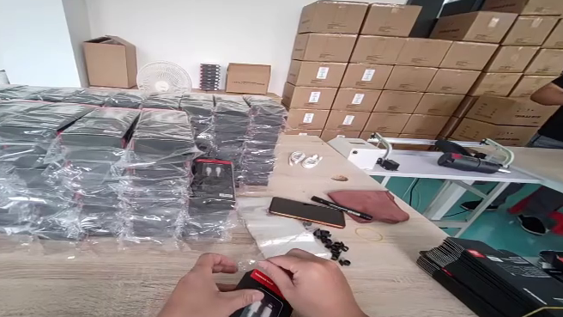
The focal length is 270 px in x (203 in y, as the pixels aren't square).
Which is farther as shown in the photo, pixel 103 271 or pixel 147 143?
pixel 103 271

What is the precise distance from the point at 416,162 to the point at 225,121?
940 millimetres

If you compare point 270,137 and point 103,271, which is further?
point 270,137

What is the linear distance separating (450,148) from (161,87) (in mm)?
1388

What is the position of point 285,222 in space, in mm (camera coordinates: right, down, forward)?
(6, 175, 565)

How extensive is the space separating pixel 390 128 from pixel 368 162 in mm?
1887

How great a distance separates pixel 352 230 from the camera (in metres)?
0.601

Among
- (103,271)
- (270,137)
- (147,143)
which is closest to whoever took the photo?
(147,143)

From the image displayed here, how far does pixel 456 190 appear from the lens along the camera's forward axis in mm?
1629

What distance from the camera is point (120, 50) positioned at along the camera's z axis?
184.1 centimetres

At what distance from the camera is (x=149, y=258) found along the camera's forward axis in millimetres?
394

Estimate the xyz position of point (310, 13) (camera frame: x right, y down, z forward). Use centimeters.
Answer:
(16.6, -134.3, 218.5)

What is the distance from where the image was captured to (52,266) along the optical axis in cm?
33.9

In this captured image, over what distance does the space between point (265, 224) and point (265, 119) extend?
286mm

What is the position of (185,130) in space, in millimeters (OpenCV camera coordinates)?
(-134, -54, 371)

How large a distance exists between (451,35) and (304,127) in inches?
51.65

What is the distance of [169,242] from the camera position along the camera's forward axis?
413mm

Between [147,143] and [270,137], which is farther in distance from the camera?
[270,137]

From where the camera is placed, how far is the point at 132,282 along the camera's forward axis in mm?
348

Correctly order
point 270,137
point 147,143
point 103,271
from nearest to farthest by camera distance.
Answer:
point 147,143
point 103,271
point 270,137

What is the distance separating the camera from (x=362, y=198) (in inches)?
29.32

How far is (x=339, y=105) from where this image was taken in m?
2.525

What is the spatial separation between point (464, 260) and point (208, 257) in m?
0.388
